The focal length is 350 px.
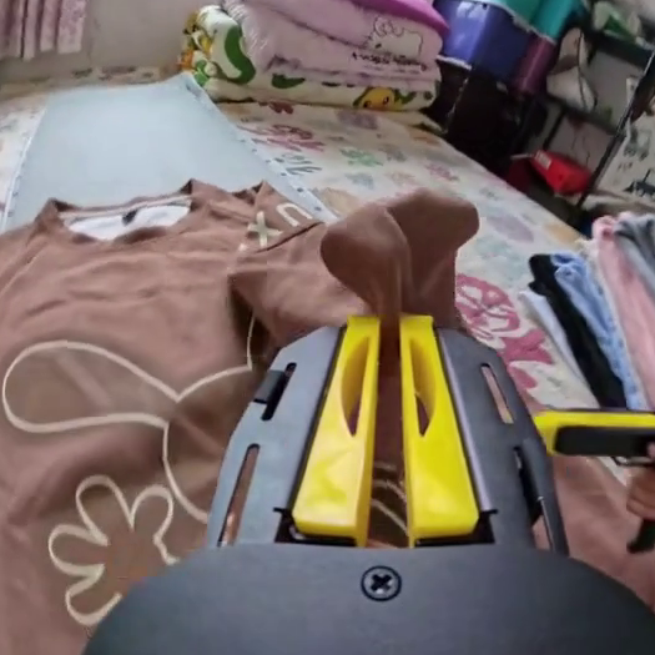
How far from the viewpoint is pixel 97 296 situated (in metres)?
0.40

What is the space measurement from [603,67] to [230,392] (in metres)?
2.89

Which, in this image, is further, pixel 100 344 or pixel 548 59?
pixel 548 59

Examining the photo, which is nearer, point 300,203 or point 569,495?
point 569,495

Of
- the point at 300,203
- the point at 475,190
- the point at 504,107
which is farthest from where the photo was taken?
the point at 504,107

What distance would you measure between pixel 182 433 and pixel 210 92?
52.97 inches

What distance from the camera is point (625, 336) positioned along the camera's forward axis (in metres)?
0.47

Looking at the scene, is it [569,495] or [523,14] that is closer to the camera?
[569,495]

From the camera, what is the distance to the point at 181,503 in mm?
276

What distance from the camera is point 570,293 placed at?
571 mm

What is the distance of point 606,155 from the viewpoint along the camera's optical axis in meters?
1.53

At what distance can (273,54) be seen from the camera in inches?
41.21

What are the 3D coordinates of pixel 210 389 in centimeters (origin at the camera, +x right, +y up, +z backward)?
(-12.0, -6.3, -34.8)

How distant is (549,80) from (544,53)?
8.15 inches

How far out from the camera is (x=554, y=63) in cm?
159.8

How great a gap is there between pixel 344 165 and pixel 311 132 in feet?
0.93

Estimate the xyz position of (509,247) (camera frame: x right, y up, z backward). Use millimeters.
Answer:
(488, 216, -844)

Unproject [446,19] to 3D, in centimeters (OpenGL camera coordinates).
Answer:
(65.2, 193.7, -157.9)

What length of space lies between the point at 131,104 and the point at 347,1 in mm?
899

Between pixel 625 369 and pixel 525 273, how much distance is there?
0.37m

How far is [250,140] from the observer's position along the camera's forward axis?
915mm

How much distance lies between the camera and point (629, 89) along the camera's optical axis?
1271 mm

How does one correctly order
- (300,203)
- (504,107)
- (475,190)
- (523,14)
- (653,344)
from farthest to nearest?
1. (504,107)
2. (523,14)
3. (475,190)
4. (300,203)
5. (653,344)
